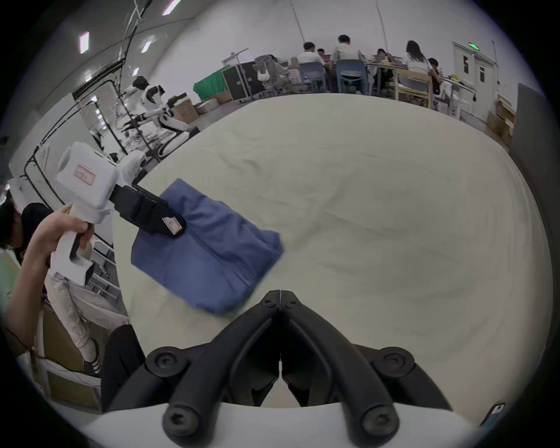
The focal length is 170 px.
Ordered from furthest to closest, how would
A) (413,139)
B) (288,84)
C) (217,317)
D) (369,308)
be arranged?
(288,84) > (413,139) > (217,317) > (369,308)

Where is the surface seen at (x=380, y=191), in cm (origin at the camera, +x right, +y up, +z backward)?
(19.4, 6.4, -28.0)

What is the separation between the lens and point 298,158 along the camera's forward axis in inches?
15.98

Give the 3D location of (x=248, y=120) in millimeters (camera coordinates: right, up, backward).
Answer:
(-171, 566, -780)

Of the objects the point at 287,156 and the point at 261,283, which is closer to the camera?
the point at 261,283

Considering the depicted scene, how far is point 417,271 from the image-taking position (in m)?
0.179

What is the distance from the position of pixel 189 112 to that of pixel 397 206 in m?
7.525

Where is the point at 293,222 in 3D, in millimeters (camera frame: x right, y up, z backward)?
(24, 4, -286)

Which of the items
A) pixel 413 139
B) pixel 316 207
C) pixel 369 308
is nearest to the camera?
pixel 369 308

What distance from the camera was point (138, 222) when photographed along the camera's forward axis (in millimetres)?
206

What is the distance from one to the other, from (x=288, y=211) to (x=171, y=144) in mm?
2440

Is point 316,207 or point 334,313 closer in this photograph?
point 334,313

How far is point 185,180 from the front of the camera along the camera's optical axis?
51.2 centimetres

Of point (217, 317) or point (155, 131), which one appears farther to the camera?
point (155, 131)

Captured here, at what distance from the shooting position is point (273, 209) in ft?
1.036

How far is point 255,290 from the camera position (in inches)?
9.05

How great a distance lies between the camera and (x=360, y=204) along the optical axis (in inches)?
10.79

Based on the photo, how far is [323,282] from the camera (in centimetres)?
21.3

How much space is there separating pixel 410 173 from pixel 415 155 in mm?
101

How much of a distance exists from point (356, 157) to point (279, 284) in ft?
1.110

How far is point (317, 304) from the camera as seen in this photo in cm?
19.6

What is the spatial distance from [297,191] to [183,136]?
96.02 inches

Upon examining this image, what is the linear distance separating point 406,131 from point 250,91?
5311mm
